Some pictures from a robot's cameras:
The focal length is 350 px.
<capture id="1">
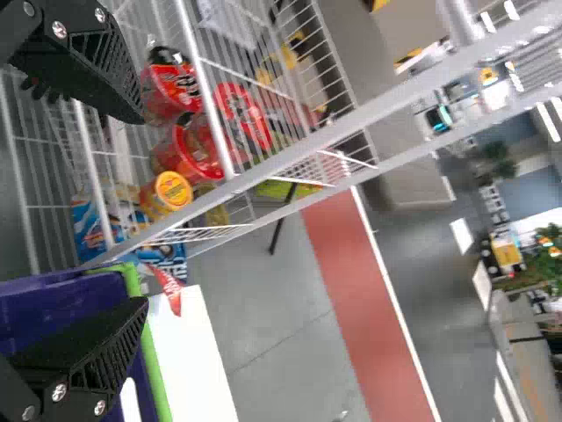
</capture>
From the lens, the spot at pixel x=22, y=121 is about 31.7 inches away.
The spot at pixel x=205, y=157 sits 23.6 inches from the camera.
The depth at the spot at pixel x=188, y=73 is 27.1 inches.
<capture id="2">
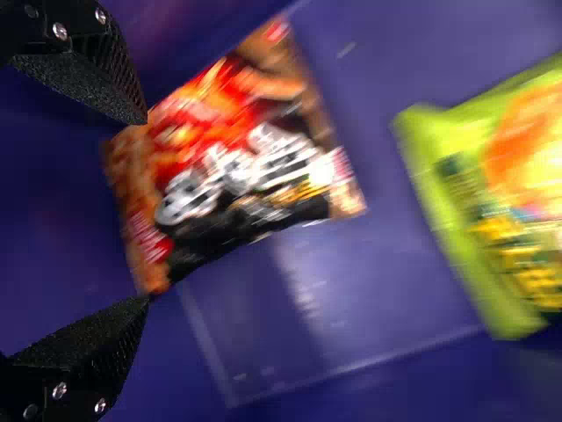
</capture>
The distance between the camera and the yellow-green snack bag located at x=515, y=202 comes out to 8.6 inches.
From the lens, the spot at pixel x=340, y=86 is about 11.2 inches away.
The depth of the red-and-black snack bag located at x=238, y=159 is 10.6 inches.
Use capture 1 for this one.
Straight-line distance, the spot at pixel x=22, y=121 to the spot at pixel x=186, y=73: 17.5 inches.
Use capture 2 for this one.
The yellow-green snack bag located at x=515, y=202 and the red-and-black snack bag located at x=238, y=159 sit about 7.6 inches from each other.
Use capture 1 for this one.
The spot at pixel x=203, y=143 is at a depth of 22.8 inches.
